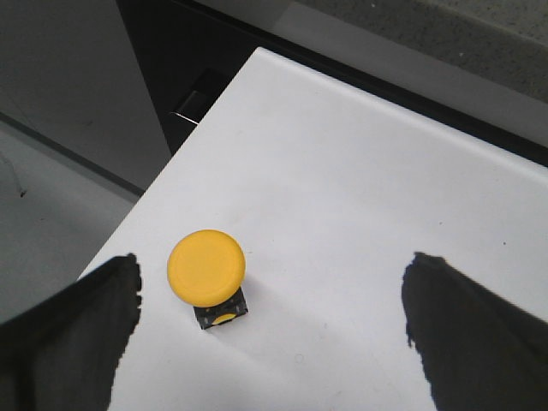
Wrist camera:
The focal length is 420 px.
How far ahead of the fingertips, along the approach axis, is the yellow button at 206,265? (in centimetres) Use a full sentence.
Only counting the approach direction, the yellow button at 206,265 is forward of the fingertip plane by 8 cm.
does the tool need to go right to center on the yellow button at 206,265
No.
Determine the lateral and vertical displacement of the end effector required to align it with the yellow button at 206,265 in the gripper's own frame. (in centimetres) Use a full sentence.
The sideways and vertical offset from the gripper's axis to the yellow button at 206,265 is 3 cm to the left and 4 cm down.
